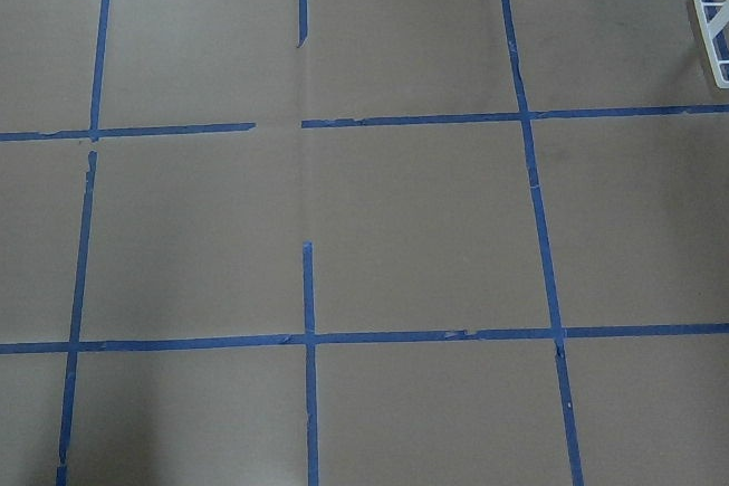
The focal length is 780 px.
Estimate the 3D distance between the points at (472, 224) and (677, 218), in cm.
21.1
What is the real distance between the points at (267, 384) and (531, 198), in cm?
33.9
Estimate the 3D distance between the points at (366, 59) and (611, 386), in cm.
42.7
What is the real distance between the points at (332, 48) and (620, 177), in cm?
34.7
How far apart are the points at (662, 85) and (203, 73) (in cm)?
52.3
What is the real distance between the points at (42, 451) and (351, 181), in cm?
41.1
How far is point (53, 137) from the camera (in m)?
0.898
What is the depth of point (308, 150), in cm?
86.9
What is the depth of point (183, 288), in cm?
81.4
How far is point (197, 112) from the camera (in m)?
0.900
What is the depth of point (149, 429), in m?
0.756
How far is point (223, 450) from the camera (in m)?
0.746
